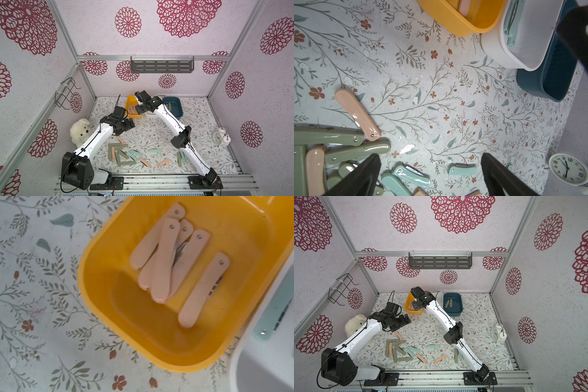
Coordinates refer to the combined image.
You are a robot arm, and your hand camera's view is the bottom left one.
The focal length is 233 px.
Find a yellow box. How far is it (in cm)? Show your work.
Location: (85, 281)
Opposite edges: (128, 196), (263, 294)
Apparent span = sqrt((263 - 128)^2 + (294 - 196)^2) = 167 px
Physical span ≈ 16.8 cm
Depth = focal length * physical span / apparent span = 233 * 16.8 / 167 = 23.4 cm
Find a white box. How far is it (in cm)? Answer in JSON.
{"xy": [236, 386], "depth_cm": 20.9}
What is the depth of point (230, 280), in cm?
29.9
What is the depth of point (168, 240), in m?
0.284
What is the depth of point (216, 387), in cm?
27.4
